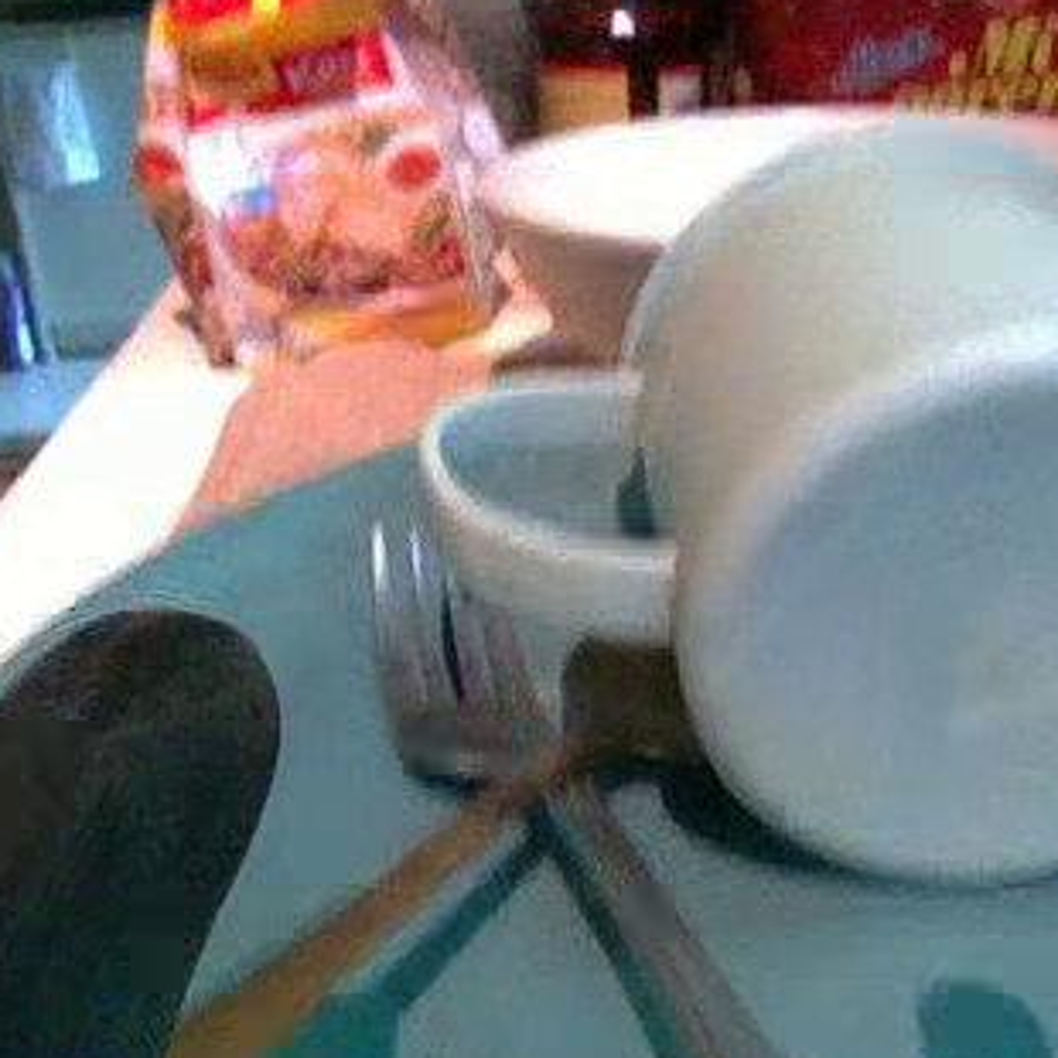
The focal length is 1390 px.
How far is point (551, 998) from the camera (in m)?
0.159
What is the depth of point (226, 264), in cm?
39.7
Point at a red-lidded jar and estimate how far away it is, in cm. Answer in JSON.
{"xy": [622, 8], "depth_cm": 44.1}
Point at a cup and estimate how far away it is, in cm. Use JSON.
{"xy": [957, 469], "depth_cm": 14.3}
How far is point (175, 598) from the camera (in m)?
0.211
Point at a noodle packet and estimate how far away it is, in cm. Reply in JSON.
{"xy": [312, 145], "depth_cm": 39.7}
